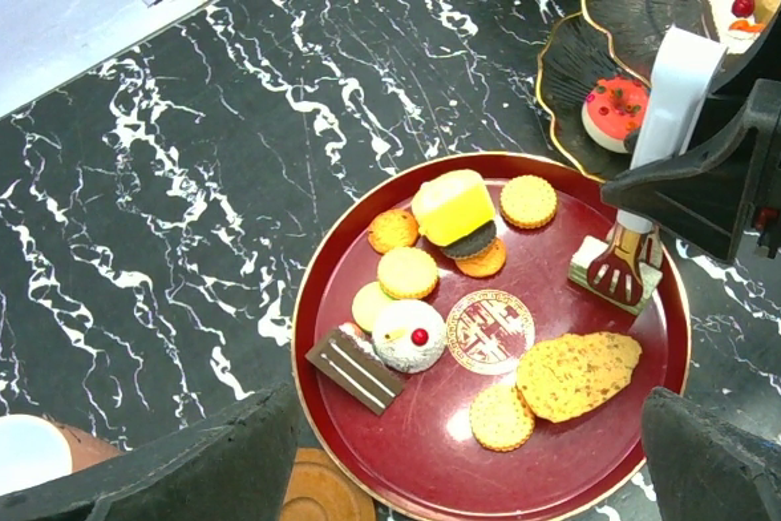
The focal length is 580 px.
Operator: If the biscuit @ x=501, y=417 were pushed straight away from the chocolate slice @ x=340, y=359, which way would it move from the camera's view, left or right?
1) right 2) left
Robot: 1) right
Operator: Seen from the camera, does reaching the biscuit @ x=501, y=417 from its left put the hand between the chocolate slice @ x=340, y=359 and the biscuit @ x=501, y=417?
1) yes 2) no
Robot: 1) yes
